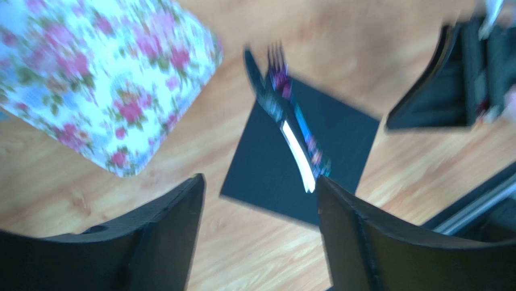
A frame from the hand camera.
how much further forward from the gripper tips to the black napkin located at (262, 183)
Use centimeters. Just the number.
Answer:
12.2
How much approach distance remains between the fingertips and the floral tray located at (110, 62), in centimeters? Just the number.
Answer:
20.6
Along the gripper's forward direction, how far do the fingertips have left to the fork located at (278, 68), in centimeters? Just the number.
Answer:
24.9
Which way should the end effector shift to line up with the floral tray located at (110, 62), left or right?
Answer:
left
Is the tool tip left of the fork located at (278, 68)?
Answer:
Yes.
